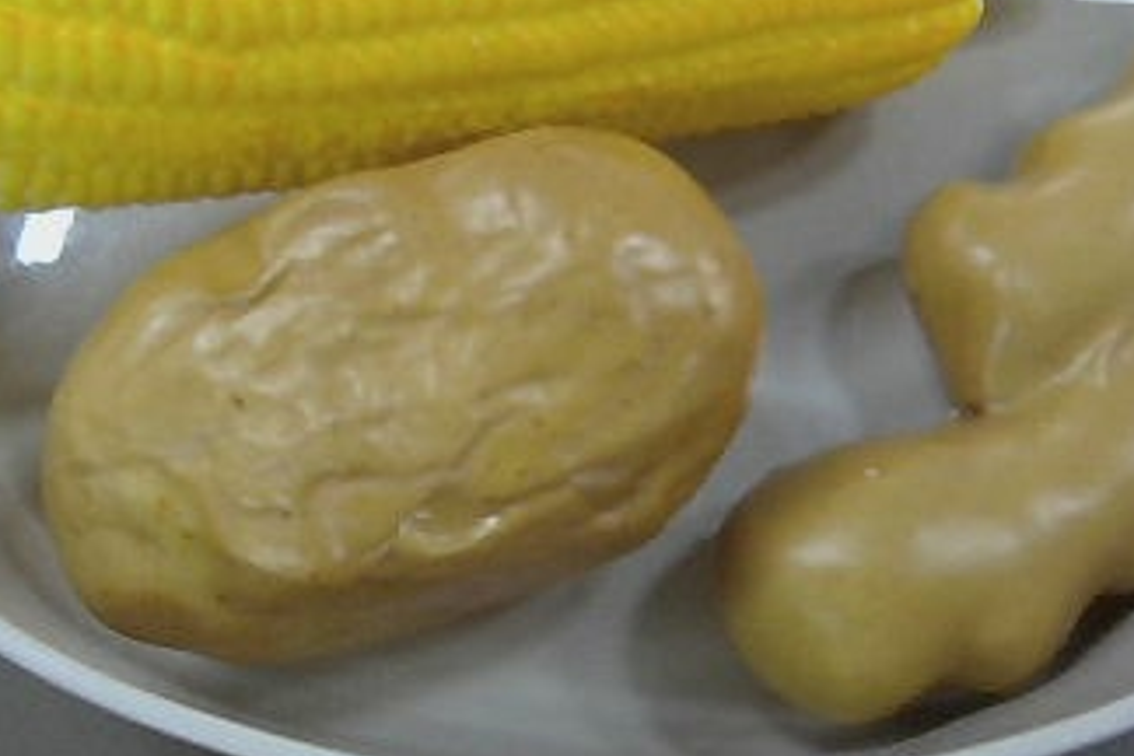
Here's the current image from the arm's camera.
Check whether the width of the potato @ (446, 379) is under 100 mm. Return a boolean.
True
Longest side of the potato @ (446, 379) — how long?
86 mm.
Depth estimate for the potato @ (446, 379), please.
182 mm.
